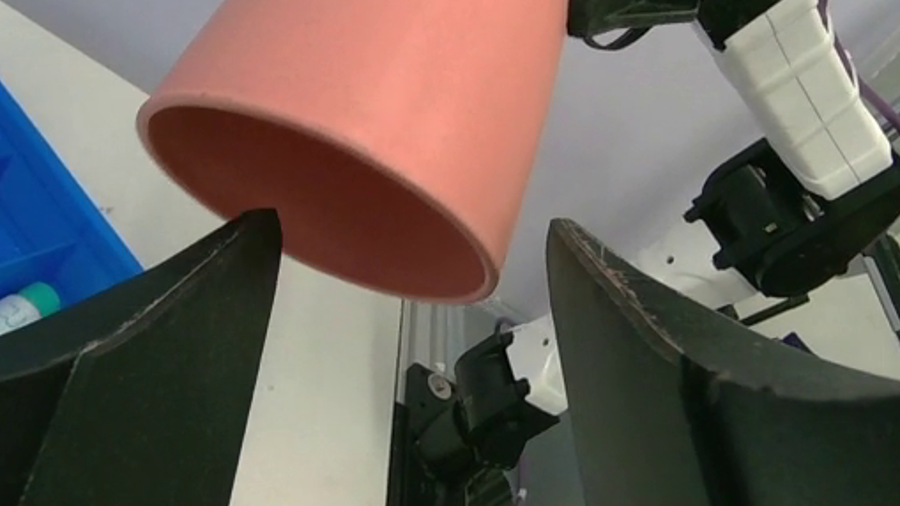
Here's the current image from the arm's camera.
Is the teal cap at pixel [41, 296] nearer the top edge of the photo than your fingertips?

No.

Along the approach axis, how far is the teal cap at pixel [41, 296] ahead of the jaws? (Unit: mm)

133 millimetres.

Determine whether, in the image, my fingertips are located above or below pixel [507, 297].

The fingertips appear above pixel [507, 297] in the image.

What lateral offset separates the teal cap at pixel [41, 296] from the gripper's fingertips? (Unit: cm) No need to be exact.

Around 26 centimetres to the left.

